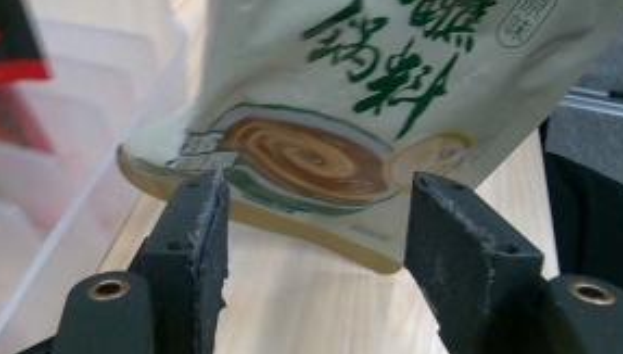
Find which of the point at (500,200) and the point at (400,124) lies farther from the camera.
A. the point at (500,200)
B. the point at (400,124)
=> A
Is the separation between the point at (537,146) and the camera under 37 cm?
A. Yes
B. No
=> A
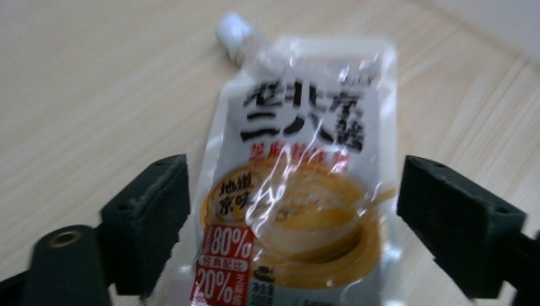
Find which of the point at (238,92) and the point at (185,265) lies farther from the camera.
A. the point at (238,92)
B. the point at (185,265)
=> A
Is the separation between the point at (199,24) and the camera under 10 cm?
A. No
B. Yes
=> A
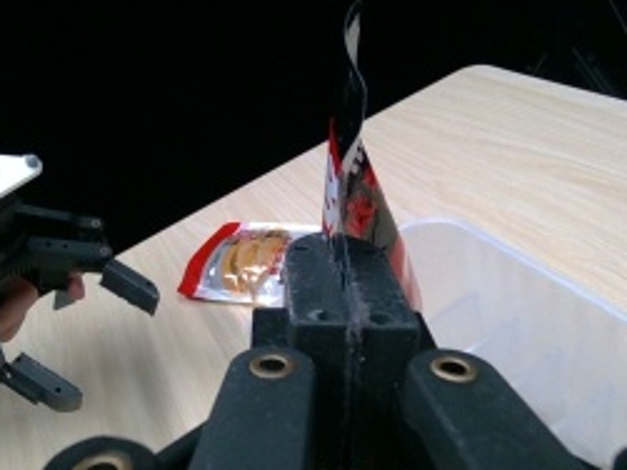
Find which of the point at (580,366) and the point at (63,261) lies farther from the camera.
A. the point at (63,261)
B. the point at (580,366)
=> A
Is the separation between the point at (96,241) and the camera under 60 cm?
A. Yes
B. No
=> A
